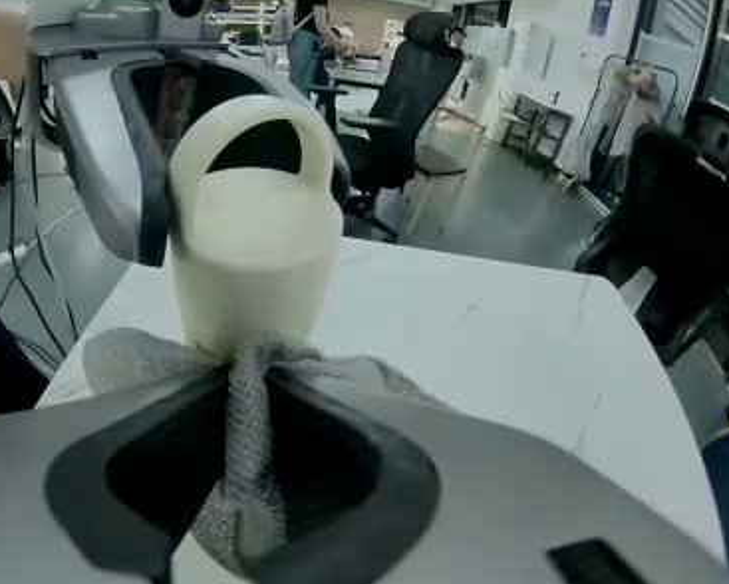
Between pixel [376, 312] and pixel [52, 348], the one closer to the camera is pixel [376, 312].
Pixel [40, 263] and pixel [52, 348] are 511 mm apart.
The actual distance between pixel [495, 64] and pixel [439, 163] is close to 3438 mm.
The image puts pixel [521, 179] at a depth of 3061 mm.
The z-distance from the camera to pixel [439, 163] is 1612 mm.
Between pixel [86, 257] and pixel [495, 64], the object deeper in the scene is pixel [495, 64].
